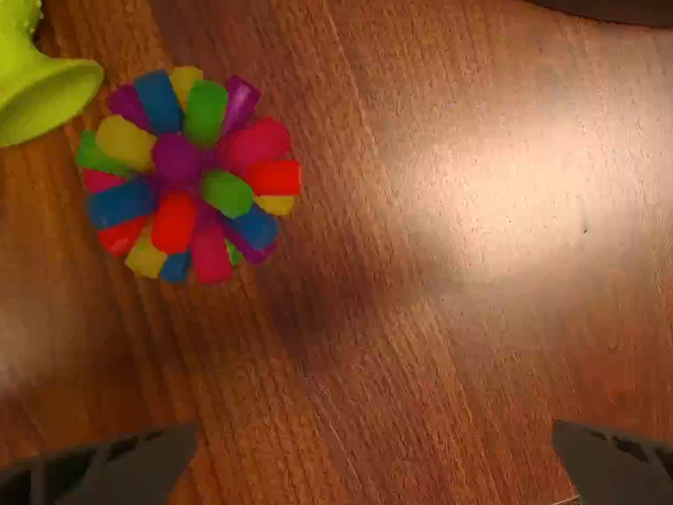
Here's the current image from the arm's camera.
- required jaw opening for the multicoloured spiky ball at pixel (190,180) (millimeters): 66
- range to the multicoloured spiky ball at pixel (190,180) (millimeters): 156
